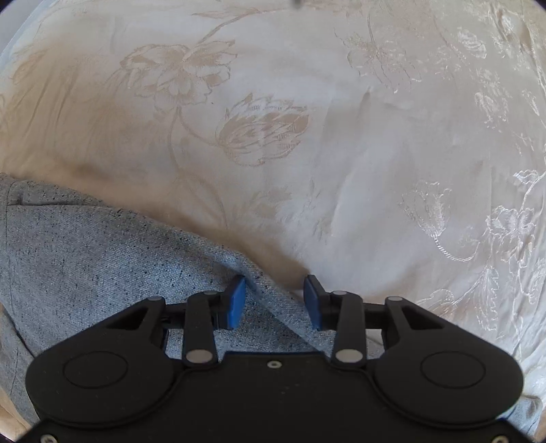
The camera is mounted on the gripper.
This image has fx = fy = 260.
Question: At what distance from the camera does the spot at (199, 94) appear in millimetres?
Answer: Roughly 173 mm.

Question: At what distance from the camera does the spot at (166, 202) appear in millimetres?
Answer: Roughly 167 mm.

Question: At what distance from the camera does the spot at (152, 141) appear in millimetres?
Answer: Roughly 169 mm.

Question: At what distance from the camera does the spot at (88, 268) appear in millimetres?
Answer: Roughly 144 mm.

